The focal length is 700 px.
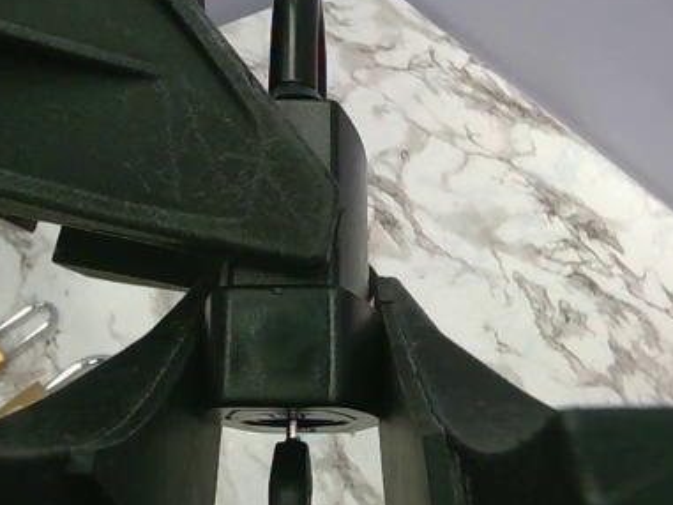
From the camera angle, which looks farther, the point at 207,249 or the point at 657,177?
the point at 657,177

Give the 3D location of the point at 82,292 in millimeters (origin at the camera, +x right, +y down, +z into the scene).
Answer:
(-192, 30, 523)

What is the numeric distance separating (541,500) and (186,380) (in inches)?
2.71

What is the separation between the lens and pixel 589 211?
610 millimetres

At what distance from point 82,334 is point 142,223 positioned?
1.436ft

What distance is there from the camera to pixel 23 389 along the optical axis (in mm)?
476

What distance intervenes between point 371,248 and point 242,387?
0.460m

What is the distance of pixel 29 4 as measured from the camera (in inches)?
4.17

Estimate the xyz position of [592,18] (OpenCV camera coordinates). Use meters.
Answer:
(0.226, -0.206, 0.598)

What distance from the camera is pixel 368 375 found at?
4.54 inches

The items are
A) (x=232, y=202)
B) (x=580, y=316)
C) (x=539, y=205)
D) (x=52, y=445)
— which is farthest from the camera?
(x=539, y=205)

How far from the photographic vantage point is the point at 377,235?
1.882 ft

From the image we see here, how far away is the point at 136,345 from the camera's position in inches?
4.22

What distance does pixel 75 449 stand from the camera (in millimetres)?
65

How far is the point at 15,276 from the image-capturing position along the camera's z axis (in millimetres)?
527

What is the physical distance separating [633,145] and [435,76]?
20.2 cm

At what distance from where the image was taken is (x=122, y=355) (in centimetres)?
10.3

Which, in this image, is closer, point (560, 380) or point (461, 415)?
point (461, 415)

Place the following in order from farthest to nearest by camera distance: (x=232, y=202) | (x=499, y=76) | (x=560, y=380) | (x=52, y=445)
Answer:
(x=499, y=76)
(x=560, y=380)
(x=232, y=202)
(x=52, y=445)

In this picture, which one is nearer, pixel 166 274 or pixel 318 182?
pixel 318 182

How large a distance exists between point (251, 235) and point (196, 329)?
0.084ft

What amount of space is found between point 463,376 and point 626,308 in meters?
0.506

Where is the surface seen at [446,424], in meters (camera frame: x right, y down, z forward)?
(0.012, 0.019, 0.077)
